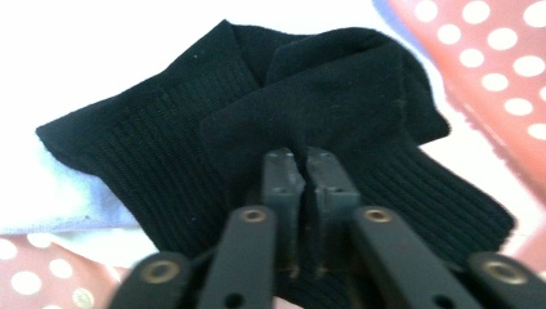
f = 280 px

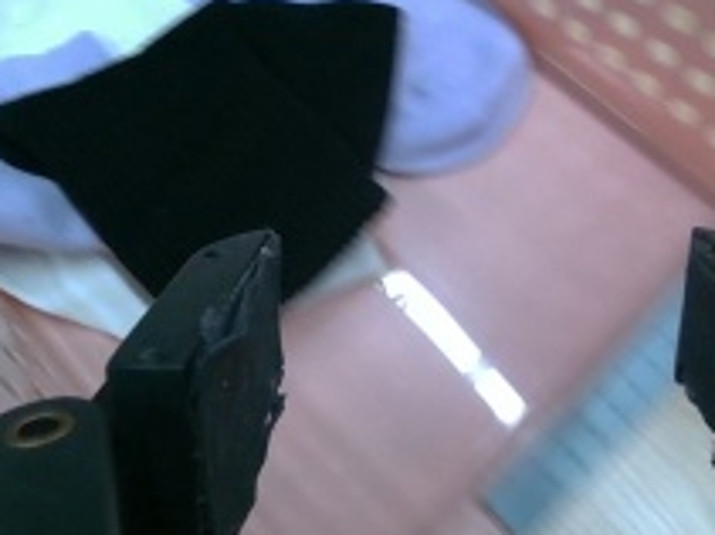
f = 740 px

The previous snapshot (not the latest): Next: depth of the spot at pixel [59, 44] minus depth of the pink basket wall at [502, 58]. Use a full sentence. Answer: The front-to-back separation from the pink basket wall at [502, 58] back to the spot at pixel [59, 44] is 21mm.
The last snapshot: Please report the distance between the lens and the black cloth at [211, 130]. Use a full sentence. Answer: The black cloth at [211, 130] appears at a camera distance of 235mm.
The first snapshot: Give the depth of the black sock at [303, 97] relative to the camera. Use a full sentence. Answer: The distance from the camera to the black sock at [303, 97] is 107mm.
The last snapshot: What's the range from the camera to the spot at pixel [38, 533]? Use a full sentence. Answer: The z-distance from the camera to the spot at pixel [38, 533] is 57mm.
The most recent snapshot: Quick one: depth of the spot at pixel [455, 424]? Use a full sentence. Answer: The estimated depth of the spot at pixel [455, 424] from the camera is 219mm.
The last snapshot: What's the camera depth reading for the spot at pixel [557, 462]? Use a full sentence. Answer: The scene depth at the spot at pixel [557, 462] is 134mm.
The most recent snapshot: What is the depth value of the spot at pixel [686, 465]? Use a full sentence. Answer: The estimated depth of the spot at pixel [686, 465] from the camera is 209mm.
